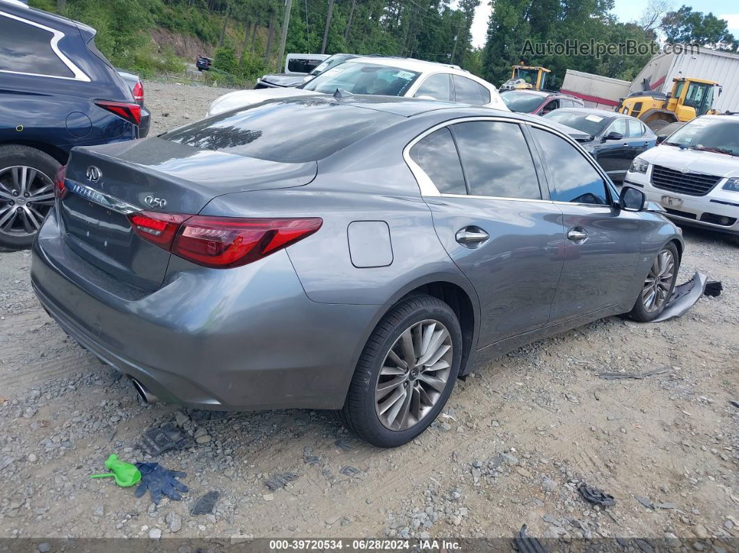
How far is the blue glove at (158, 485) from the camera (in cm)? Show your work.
Opposite edges: (135, 489), (187, 489)
Physical span ≈ 22.5 cm
Span in the image = 187 − 135 = 52 px
Focal length ≈ 590 px
Distance from the camera = focal length × physical span / span in the image = 590 × 22.5 / 52 = 255.3 cm
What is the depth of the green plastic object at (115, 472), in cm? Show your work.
Opposite edges: (91, 476), (141, 477)
Physical span ≈ 21.5 cm
Span in the image = √((141 − 91)² + (477 − 476)²) = 50 px
Distance from the camera = focal length × physical span / span in the image = 590 × 21.5 / 50 = 253.7 cm
